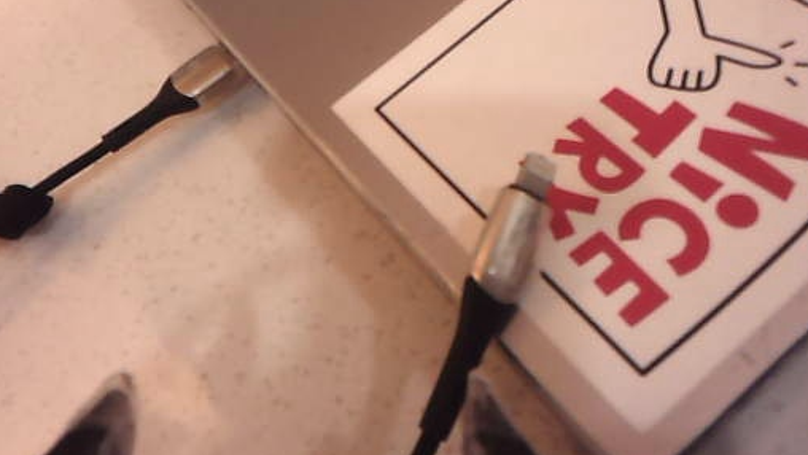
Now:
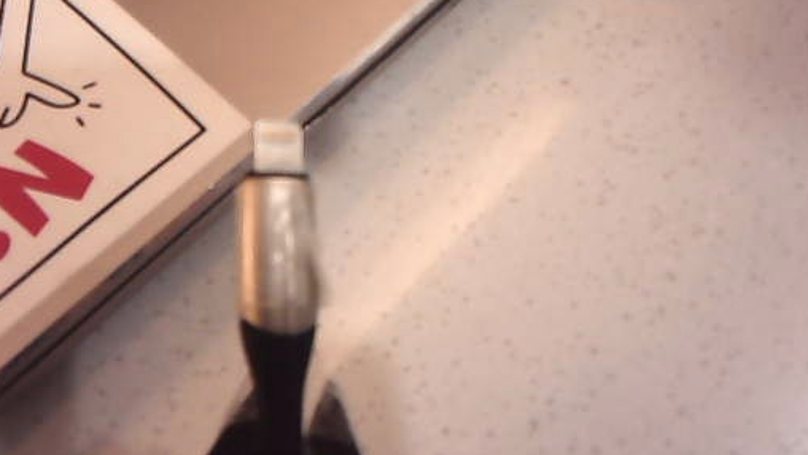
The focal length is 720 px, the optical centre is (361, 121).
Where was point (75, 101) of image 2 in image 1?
[777, 61]
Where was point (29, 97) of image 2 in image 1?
[721, 60]
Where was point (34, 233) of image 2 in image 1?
[782, 196]
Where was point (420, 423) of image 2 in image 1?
out of view
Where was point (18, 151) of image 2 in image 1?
[729, 114]
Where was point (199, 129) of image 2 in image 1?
out of view
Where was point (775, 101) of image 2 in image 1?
out of view
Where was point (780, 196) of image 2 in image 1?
out of view
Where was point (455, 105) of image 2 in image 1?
out of view
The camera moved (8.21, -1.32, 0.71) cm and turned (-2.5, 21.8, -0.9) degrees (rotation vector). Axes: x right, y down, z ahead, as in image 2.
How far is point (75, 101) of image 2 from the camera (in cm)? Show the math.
Match in image 1: (777, 61)
Lens distortion: small
Without the rotation = (777, 61) rotated by (2.5, -21.8, 0.9) degrees = (467, 42)
Shift in x = 467 - 75 = 392 px
Pixels from centre = 467 - 361 = 106 px
Depth = (focal length * move right - pixels from centre * move ahead) / shift = (720 * 8.21 - 106 * 0.71) / 392 = (5911.2 - 75.26) / 392 = 5835.94 / 392 = 14.9 cm
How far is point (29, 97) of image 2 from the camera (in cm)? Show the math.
Match in image 1: (721, 60)
Lens distortion: small
Without the rotation = (721, 60) rotated by (2.5, -21.8, 0.9) degrees = (423, 39)
Shift in x = 423 - 29 = 394 px
Pixels from centre = 423 - 361 = 62 px
Depth = (focal length * move right - pixels from centre * move ahead) / shift = (720 * 8.21 - 62 * 0.71) / 394 = (5911.2 - 44.02) / 394 = 5867.18 / 394 = 14.9 cm
